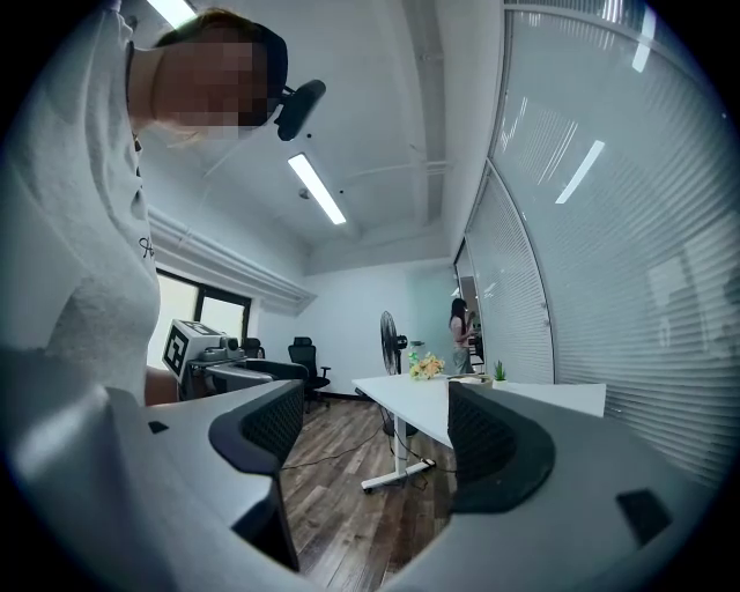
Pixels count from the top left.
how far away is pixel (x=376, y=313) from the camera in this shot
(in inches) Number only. 121.2
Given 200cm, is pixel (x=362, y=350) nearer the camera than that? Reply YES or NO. NO
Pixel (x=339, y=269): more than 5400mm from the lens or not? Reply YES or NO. NO
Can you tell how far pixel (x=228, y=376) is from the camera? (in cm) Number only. 13.0
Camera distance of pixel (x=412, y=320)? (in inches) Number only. 113.5
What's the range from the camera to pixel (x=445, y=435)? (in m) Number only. 0.372
